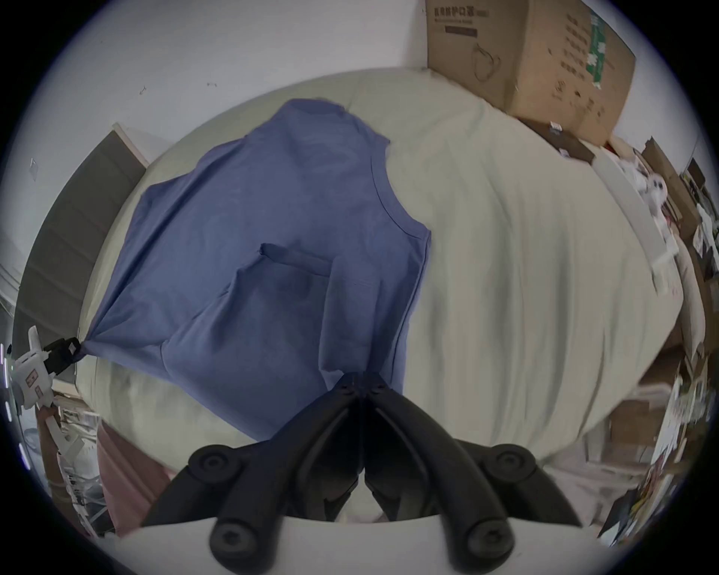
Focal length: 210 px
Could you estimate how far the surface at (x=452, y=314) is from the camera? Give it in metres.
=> 0.164 meters.
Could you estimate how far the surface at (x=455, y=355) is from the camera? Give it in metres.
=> 0.151 meters.
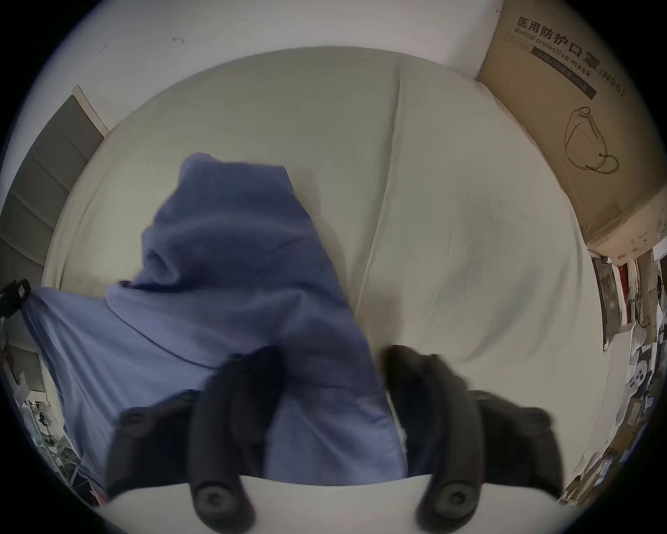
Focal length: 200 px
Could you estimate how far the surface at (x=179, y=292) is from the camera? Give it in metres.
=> 0.118 meters.
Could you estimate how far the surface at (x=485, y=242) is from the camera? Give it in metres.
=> 0.129 meters.
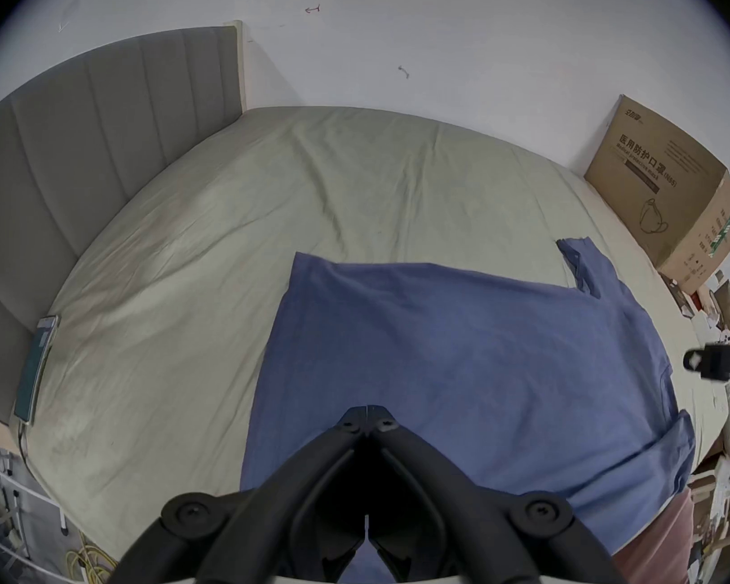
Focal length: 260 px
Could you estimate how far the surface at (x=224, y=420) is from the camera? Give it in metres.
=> 0.169 meters.
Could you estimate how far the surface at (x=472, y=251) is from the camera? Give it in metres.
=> 0.326 meters.
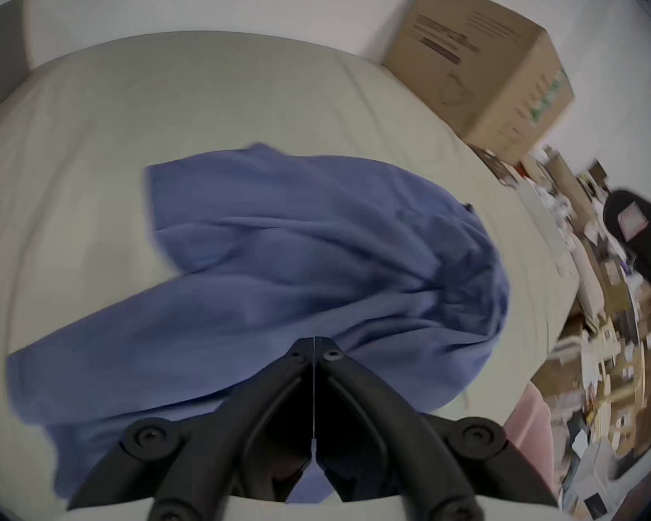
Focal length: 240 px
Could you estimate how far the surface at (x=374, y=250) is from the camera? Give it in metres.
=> 0.231 meters.
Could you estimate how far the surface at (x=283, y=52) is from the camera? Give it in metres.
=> 0.486 meters.
